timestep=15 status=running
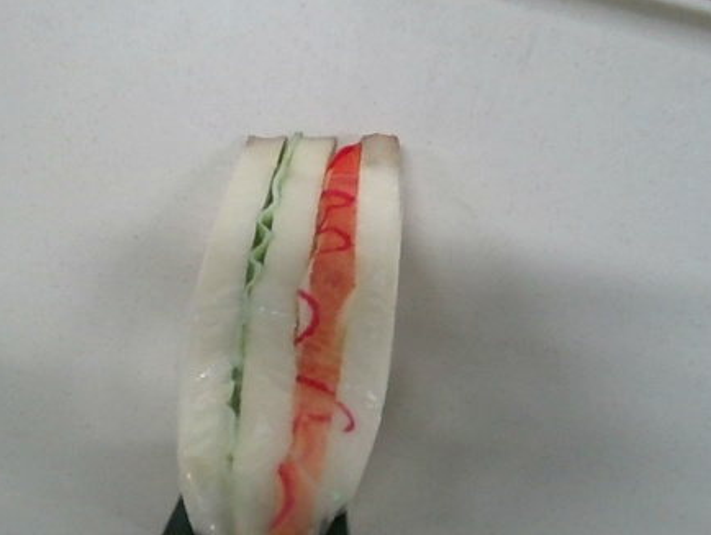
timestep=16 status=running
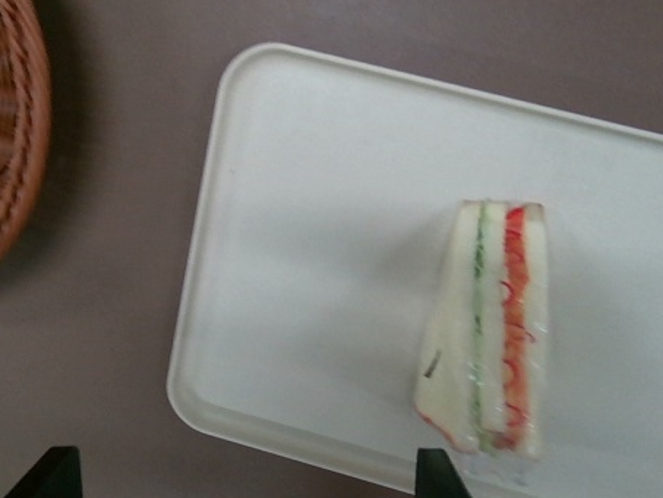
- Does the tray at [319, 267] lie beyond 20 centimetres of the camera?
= Yes
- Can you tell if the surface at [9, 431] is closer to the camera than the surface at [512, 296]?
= No
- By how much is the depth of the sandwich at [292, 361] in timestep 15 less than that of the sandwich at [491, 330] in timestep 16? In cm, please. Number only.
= 16.0
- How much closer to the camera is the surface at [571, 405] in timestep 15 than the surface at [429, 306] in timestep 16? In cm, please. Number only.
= 15.4
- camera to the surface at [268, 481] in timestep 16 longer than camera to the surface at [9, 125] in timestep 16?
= Yes
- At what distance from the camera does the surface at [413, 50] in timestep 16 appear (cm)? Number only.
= 33.2
